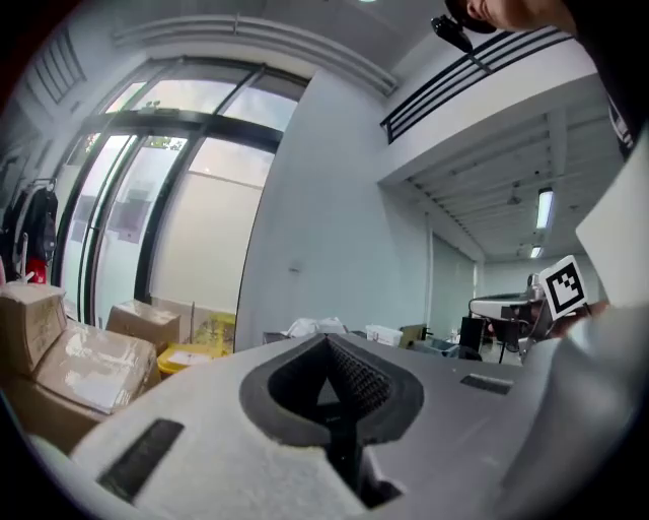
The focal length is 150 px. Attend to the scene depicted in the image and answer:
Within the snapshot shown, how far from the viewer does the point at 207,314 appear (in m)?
1.05

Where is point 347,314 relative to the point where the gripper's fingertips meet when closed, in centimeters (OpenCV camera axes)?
(20.6, 45.9, 122.7)

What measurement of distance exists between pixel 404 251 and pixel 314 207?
1.24m

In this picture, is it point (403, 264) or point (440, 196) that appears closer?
point (403, 264)

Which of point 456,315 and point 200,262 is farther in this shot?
point 456,315

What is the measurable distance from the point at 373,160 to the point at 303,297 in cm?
183.0

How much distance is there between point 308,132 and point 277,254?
1351mm

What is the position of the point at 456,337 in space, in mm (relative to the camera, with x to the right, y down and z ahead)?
(2829, 1694, 2423)

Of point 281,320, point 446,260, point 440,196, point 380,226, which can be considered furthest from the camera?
point 446,260

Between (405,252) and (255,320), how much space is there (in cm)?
179.8

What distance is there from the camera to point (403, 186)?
1.84 meters

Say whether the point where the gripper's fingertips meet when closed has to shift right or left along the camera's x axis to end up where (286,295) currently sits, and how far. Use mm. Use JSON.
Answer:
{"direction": "left", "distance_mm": 294}

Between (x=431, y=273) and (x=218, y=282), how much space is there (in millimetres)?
2647

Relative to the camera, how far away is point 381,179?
1635mm

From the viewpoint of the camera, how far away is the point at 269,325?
1046 mm

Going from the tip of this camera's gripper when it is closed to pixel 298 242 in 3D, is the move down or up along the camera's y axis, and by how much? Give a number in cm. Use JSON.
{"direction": "up", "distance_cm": 18.3}

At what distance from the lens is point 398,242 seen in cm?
175.6

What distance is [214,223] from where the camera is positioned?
1202 millimetres

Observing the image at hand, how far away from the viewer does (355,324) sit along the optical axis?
1359 millimetres

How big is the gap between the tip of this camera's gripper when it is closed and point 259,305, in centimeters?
108.4

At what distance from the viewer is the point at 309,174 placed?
132.2cm

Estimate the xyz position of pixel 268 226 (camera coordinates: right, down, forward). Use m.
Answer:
(-0.428, -0.240, 1.126)

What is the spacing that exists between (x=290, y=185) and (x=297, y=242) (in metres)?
0.51

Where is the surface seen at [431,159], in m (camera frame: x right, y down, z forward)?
(1.045, -0.955, 1.152)

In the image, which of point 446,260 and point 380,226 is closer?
point 380,226

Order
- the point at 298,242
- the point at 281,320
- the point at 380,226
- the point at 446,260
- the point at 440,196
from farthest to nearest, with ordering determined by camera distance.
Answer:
the point at 446,260, the point at 440,196, the point at 380,226, the point at 298,242, the point at 281,320

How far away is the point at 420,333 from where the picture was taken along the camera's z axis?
1.76 meters
